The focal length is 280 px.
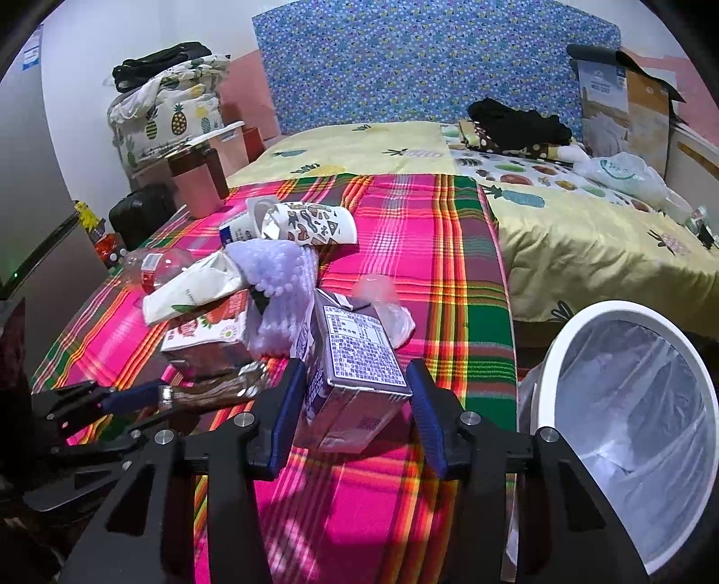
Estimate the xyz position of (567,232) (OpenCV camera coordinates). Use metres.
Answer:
(0.401, -0.125, 0.390)

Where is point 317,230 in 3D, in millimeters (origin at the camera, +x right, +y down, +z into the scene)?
(-34, -64, 250)

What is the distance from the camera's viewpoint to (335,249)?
28.1cm

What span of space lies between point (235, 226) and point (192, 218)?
263 mm

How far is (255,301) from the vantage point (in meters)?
0.20

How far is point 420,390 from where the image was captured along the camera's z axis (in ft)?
0.31

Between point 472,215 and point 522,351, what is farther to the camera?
point 522,351

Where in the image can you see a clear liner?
(629, 404)

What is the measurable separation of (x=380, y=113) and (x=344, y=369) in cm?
140.4

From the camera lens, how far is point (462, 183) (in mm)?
367

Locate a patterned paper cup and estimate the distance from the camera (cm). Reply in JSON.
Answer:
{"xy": [310, 223], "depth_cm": 24.9}

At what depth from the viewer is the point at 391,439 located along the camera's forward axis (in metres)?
0.14

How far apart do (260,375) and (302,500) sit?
0.289ft

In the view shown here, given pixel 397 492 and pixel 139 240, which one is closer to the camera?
pixel 397 492

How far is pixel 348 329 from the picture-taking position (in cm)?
12.3

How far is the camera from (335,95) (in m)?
1.12

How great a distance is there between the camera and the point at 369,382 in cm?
10.0

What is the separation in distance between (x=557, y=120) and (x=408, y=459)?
3.894 ft

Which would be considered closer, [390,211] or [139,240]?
[390,211]

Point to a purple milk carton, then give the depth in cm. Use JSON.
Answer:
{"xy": [355, 355], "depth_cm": 11.0}
